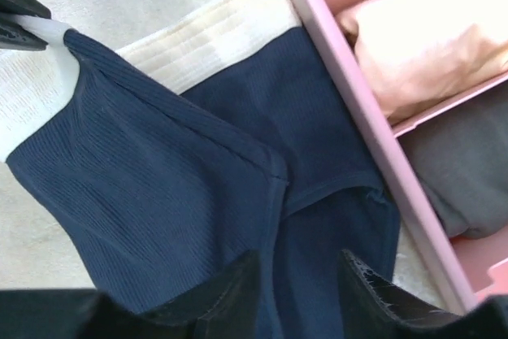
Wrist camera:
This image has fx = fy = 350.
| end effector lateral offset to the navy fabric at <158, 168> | 6.8cm to the left |
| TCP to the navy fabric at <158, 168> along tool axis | 4.4cm |
